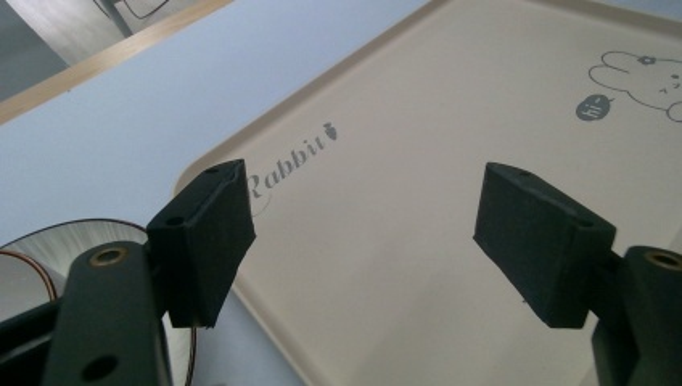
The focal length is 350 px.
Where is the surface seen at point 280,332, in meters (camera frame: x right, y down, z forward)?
(-0.033, 0.075, 0.187)

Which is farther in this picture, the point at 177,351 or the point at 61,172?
the point at 61,172

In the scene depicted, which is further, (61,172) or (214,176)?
(61,172)

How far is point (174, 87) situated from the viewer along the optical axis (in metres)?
0.341

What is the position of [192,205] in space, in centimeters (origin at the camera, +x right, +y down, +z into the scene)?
(-3.5, 0.3, 8.2)

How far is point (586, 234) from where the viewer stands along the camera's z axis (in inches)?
2.89

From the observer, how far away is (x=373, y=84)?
11.74 inches

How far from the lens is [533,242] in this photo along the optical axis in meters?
0.086

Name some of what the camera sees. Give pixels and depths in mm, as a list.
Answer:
- tray (419, 145): 252 mm

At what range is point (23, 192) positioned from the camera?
28.2 cm

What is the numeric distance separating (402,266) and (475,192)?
0.070 metres

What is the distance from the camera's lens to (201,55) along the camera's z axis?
37.0cm

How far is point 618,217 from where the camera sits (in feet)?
0.658

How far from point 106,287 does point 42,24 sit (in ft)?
9.476

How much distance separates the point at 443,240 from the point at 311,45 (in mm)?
245

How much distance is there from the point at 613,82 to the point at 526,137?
0.300 feet

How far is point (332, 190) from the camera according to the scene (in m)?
0.239
